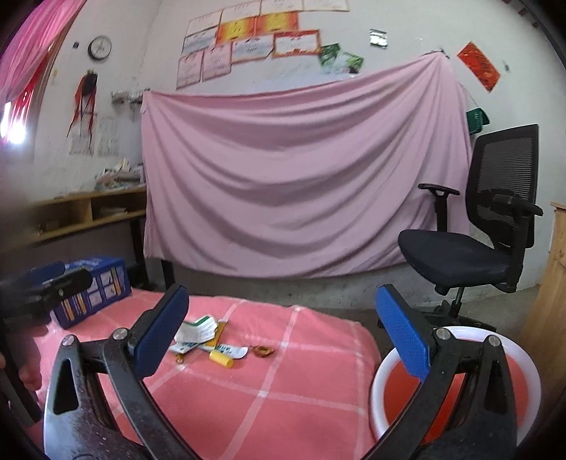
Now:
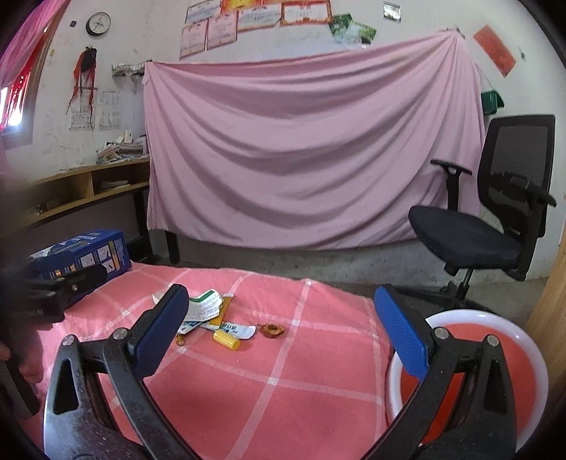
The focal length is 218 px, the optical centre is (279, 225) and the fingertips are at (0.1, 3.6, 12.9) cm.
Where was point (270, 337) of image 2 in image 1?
[261, 357]
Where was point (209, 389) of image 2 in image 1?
[204, 401]
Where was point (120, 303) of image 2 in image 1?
[121, 323]
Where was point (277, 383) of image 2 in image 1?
[266, 395]
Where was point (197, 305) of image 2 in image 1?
[194, 329]
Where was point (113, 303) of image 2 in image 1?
[115, 323]
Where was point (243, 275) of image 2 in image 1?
[237, 303]
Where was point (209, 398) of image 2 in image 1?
[204, 409]
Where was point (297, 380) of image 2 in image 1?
[285, 393]
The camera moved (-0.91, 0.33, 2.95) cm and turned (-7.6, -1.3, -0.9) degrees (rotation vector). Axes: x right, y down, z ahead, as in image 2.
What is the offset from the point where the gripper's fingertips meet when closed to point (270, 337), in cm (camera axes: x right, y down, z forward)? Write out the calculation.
In image 1: (261, 357)
Lens distortion: too large to triangulate
Depth by eye ≈ 22.1 cm
Right of the camera ≈ -1.0 cm
Down from the camera ≈ 12.5 cm
From the fingertips = (right, down, depth) - fingertips = (-1.0, 12.5, 22.1) - (0.1, 3.6, 12.9) = (-1.1, 8.9, 9.2) cm
Between the fingers? no
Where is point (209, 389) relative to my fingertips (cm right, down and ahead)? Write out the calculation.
In image 1: (204, 401)
Lens distortion: too large to triangulate
Depth by eye ≈ 14.1 cm
Right of the camera ≈ -6.0 cm
Down from the camera ≈ 14.1 cm
From the fingertips = (right, down, depth) - fingertips = (-6.0, 14.1, 14.1) - (0.1, 3.6, 12.9) = (-6.1, 10.5, 1.2) cm
Between the fingers? no
